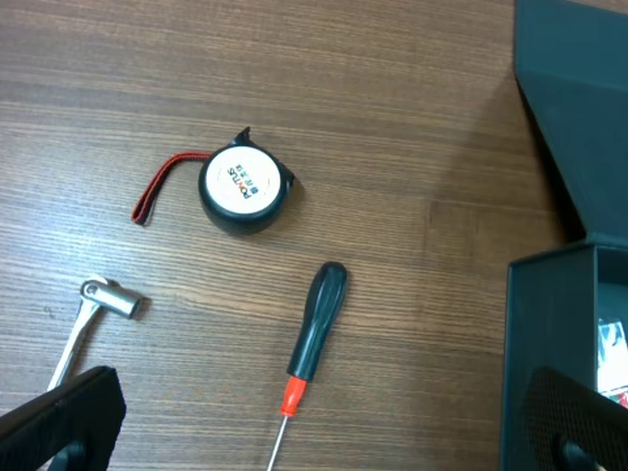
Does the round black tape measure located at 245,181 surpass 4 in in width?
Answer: no
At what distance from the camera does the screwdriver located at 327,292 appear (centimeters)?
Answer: about 26.8 cm
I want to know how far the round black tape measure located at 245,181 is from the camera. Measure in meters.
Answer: about 0.256 m
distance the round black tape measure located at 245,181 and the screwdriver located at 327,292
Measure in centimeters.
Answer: about 8.5 cm
